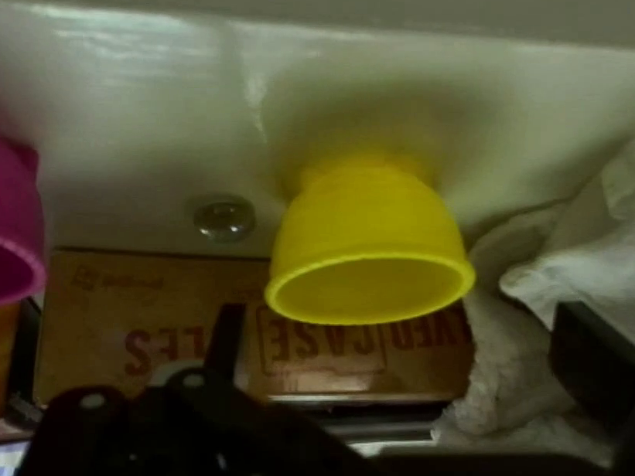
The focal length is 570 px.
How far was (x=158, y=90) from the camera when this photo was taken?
0.422 ft

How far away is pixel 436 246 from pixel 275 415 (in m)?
0.07

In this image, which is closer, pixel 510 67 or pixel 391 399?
pixel 510 67

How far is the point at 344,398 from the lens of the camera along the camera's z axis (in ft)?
0.67

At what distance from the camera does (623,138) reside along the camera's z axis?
0.521 ft

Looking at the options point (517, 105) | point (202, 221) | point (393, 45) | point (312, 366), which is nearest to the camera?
point (393, 45)

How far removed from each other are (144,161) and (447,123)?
0.08 metres

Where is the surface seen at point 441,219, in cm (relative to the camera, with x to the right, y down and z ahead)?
(3.3, -0.5, 15.3)

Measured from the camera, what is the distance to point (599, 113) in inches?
5.85

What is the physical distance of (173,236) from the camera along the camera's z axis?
0.19m

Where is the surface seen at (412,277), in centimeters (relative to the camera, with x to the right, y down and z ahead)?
(2.9, 1.2, 17.8)

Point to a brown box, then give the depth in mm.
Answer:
(147, 320), 184 mm

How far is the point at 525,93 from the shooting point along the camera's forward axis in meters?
0.14

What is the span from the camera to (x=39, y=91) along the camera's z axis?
4.94 inches

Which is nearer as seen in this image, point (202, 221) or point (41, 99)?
point (41, 99)

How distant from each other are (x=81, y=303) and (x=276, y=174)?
78 mm

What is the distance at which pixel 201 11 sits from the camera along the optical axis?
0.11 meters

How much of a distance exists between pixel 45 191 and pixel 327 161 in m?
0.08
